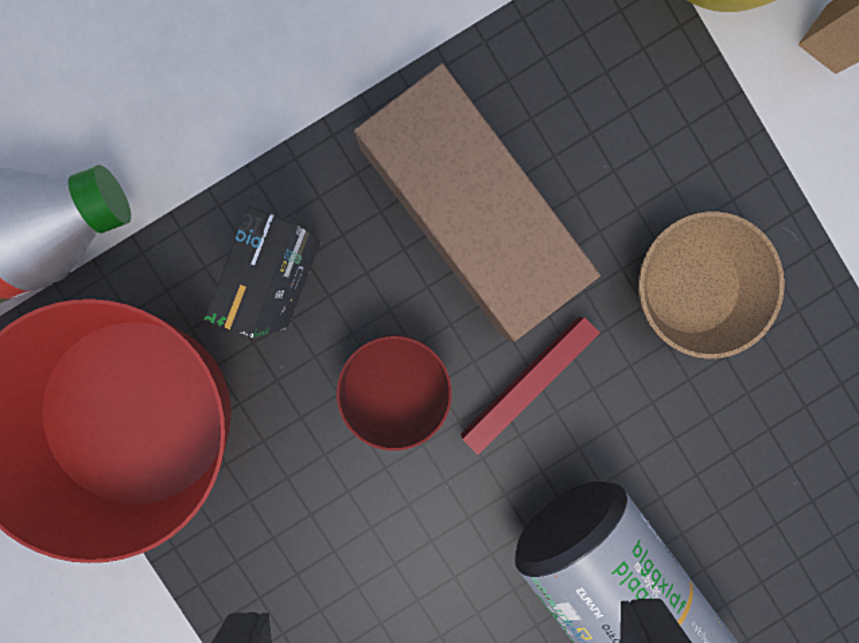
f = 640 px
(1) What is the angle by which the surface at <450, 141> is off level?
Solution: About 0 deg.
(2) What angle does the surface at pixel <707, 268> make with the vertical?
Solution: About 90 deg.
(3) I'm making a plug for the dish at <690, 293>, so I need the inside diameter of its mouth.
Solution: About 7.0 cm.
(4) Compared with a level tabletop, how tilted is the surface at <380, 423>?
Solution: About 0 deg.
